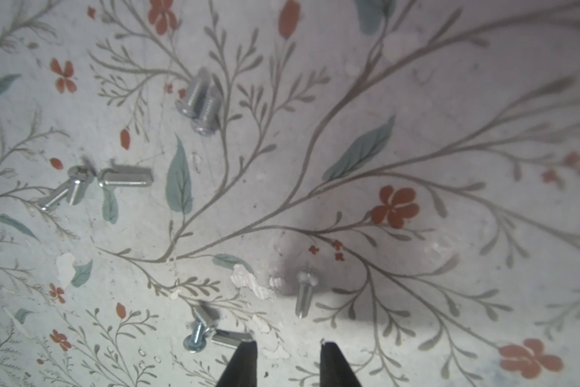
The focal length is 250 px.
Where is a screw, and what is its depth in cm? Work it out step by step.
Position in the image: (198, 85)
Endpoints: (183, 115), (201, 68)
Size in pixels = √((201 - 183)² + (115 - 68)²) = 50 px
Actual size ≈ 1.9 cm
Depth = focal length · actual size / size in pixels = 250 · 1.9 / 50 = 9.5 cm
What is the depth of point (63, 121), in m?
0.121
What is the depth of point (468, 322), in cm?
9.7
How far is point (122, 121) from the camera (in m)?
0.111
